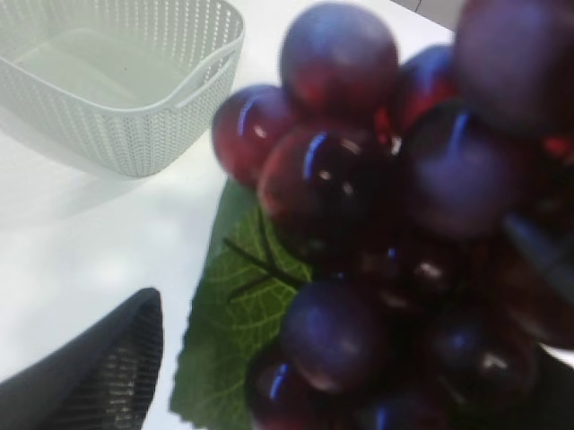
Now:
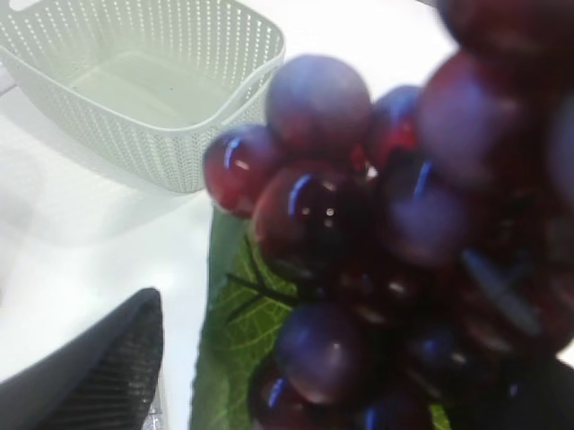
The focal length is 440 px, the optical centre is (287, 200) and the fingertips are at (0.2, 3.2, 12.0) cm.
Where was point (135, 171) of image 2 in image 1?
[83, 152]
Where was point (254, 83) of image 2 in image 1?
[211, 66]
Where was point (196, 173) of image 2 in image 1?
[148, 156]
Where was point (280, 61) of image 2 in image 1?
[239, 45]
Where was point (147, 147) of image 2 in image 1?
[95, 127]
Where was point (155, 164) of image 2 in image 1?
[104, 145]
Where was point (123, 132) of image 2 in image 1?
[69, 110]
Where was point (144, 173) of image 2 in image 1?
[92, 155]
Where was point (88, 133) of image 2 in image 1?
[32, 110]
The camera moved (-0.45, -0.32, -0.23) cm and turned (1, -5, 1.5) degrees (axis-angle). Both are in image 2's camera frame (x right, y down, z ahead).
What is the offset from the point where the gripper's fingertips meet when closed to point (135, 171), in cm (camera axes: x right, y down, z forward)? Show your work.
In image 1: (83, 152)
Lens distortion: small
With the camera's turn undone = (83, 152) rotated by (-1, 5, -1.5) degrees = (127, 166)
Shift in x = 127 − 135 = -8 px, too small to triangulate
Estimated depth ≈ 35.0 cm
Right of the camera = (x − centre x) × depth ÷ focal length = (135 − 287) × 35.0 ÷ 440 = -12.1 cm
Down from the camera = (y − centre y) × depth ÷ focal length = (171 − 200) × 35.0 ÷ 440 = -2.3 cm
Offset = (right, down, depth) − fingertips = (-12.1, -2.3, 35.0) − (0.2, 3.2, 12.0) = (-12.3, -5.5, 23.0) cm
Between the fingers? no
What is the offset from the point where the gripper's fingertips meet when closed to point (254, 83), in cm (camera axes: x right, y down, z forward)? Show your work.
In image 1: (211, 66)
Lens distortion: small
With the camera's turn undone = (211, 66) rotated by (-1, 5, -1.5) degrees = (247, 77)
Shift in x = 247 − 254 = -7 px, too small to triangulate
Estimated depth ≈ 31.8 cm
Right of the camera = (x − centre x) × depth ÷ focal length = (254 − 287) × 31.8 ÷ 440 = -2.4 cm
Down from the camera = (y − centre y) × depth ÷ focal length = (83 − 200) × 31.8 ÷ 440 = -8.5 cm
Offset = (right, down, depth) − fingertips = (-2.4, -8.5, 31.8) − (0.2, 3.2, 12.0) = (-2.6, -11.7, 19.8) cm
Between the fingers? no
